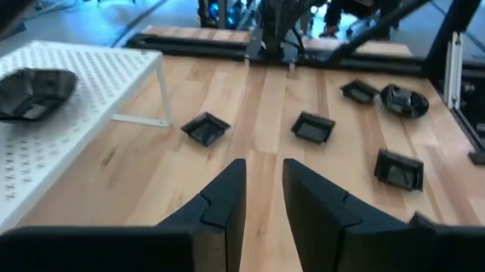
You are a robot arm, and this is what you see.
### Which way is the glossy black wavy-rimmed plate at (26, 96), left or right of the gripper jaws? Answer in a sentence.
It's left for the glossy black wavy-rimmed plate at (26, 96).

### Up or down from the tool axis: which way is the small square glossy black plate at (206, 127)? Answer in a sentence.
In the gripper's frame, pointing straight at the small square glossy black plate at (206, 127) requires the gripper to move down.

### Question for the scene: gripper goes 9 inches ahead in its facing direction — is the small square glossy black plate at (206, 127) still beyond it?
Yes.

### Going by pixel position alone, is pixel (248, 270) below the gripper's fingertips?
Yes.

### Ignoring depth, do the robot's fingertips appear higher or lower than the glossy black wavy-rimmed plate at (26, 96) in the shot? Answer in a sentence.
In the shot, the robot's fingertips appear lower than the glossy black wavy-rimmed plate at (26, 96).

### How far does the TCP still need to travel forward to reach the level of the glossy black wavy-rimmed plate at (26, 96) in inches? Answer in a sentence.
The glossy black wavy-rimmed plate at (26, 96) is 7.7 inches ahead.

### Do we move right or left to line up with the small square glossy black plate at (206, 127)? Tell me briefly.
left

